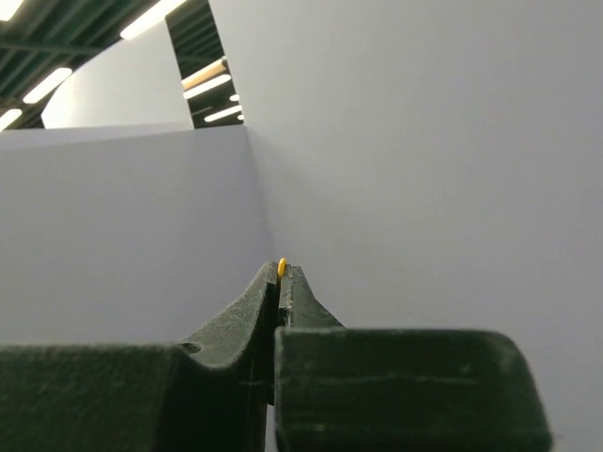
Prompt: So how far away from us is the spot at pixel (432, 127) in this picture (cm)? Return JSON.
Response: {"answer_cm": 67.7}

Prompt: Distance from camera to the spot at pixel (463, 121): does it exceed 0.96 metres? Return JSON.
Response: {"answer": false}

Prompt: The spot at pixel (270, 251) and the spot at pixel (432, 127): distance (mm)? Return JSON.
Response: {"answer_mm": 521}

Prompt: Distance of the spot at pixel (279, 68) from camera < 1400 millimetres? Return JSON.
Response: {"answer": true}

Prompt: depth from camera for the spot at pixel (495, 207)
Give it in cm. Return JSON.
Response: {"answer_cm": 63.2}

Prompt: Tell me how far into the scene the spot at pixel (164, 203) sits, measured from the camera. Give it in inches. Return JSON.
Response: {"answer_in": 33.8}

